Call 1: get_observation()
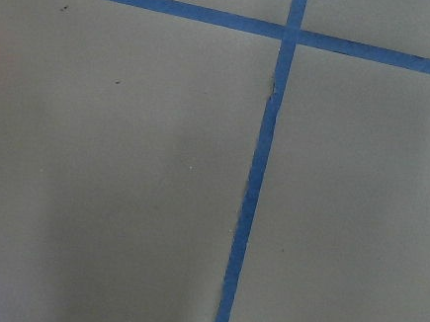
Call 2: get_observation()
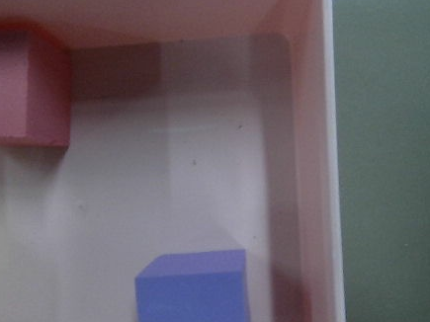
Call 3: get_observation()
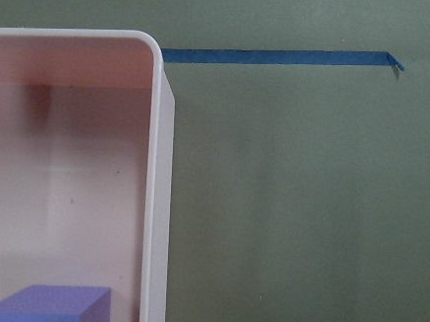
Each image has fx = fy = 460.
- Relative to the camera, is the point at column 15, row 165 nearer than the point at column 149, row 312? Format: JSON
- {"value": false}
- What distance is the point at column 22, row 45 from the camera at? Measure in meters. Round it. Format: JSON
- {"value_m": 0.25}
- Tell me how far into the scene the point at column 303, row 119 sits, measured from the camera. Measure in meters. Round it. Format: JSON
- {"value_m": 0.33}
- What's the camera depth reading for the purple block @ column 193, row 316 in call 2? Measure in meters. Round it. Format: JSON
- {"value_m": 0.25}
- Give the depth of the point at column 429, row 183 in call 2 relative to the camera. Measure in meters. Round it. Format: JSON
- {"value_m": 0.30}
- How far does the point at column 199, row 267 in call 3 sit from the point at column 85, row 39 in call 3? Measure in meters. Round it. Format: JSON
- {"value_m": 0.18}
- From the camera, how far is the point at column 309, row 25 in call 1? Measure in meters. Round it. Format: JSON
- {"value_m": 0.32}
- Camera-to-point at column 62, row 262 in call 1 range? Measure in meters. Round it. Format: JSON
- {"value_m": 0.32}
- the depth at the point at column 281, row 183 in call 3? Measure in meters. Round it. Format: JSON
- {"value_m": 0.33}
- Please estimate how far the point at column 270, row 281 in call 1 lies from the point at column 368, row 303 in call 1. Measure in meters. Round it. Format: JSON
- {"value_m": 0.07}
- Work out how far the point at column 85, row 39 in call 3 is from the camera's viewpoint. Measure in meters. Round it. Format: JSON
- {"value_m": 0.24}
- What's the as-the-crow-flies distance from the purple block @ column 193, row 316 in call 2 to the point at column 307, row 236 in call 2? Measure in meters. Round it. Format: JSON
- {"value_m": 0.09}
